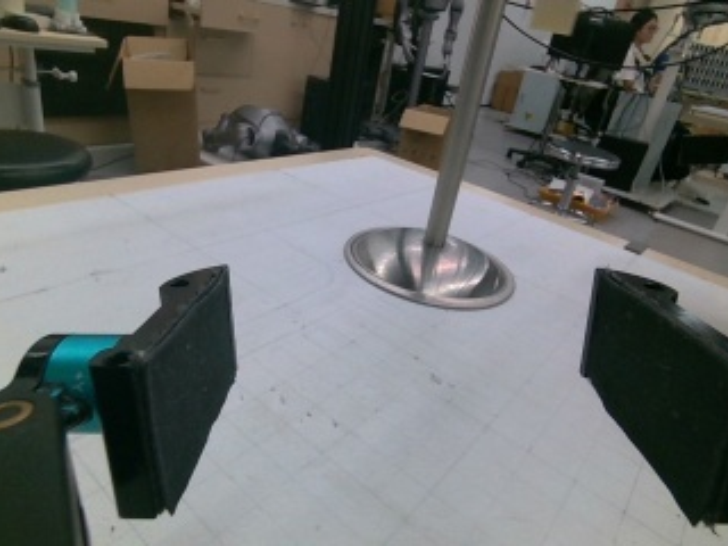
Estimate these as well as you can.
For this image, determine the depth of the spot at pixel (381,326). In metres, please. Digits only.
0.33

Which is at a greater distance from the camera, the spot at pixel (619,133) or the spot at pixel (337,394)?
spot at pixel (619,133)

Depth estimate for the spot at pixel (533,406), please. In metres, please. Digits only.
0.28

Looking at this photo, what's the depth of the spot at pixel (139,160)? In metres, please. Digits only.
2.17

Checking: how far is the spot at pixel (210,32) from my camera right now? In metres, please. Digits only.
2.61

